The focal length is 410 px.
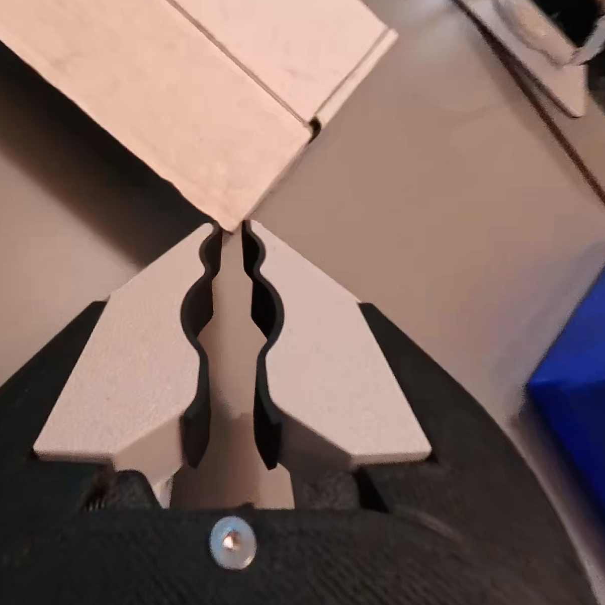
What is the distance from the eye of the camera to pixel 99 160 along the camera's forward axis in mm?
149

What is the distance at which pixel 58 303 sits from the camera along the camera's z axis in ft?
0.42

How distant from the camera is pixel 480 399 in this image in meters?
0.24

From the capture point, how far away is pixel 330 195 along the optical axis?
0.22 m

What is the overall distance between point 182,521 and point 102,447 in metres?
0.02

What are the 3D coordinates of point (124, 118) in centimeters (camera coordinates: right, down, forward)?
(-5.8, -6.0, 11.8)

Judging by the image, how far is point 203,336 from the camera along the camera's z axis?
15.6 cm

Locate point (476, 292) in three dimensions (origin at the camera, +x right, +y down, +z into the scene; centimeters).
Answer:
(10.2, -0.8, 27.1)

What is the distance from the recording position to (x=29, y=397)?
0.218ft

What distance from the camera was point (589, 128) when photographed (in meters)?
0.50

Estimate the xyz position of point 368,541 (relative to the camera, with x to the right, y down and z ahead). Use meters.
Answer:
(0.007, 0.029, 0.055)

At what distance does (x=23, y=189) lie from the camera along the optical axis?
12.8cm

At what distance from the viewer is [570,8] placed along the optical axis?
147.0 centimetres
